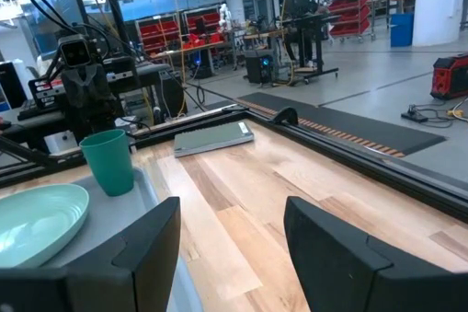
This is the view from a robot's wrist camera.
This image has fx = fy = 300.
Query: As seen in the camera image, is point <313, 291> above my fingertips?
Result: no
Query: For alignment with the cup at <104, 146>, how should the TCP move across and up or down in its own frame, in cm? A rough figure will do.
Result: left: 18; down: 10
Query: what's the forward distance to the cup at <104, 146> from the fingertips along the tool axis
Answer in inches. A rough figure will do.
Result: 15
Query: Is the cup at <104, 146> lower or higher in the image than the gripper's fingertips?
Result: higher
